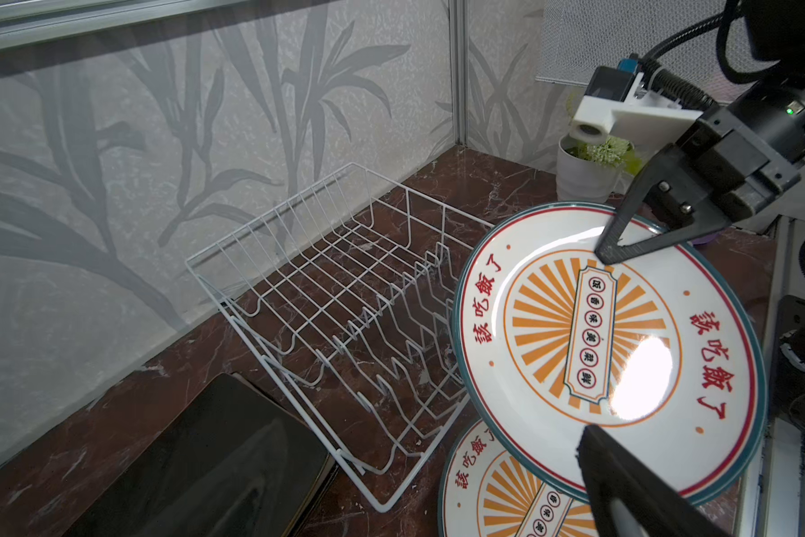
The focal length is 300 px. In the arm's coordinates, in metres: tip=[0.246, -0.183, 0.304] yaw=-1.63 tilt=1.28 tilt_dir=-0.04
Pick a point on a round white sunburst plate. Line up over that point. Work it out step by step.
Round white sunburst plate: at (609, 346)
Where the gripper would land: below the image
Error right in the image: about 0.123 m
Error up in the image: about 0.089 m
Image right, in the arm's axes = (cos(yaw), sin(yaw)) = (cos(-1.63), sin(-1.63)) = (-0.059, -0.998)
Image up, in the arm's axes = (-sin(yaw), cos(yaw)) = (0.998, -0.059)
Move = error right * image right + error up * image up = 0.123 * (-0.059, -0.998) + 0.089 * (0.998, -0.059) = (0.082, -0.128) m
Goal = tip + move = (0.246, -0.183) + (0.082, -0.128) = (0.328, -0.311) m
Length of the move = sqrt(0.082^2 + (-0.128)^2) = 0.152 m
Lined up already (within 0.02 m)? 0.152 >= 0.02, so no
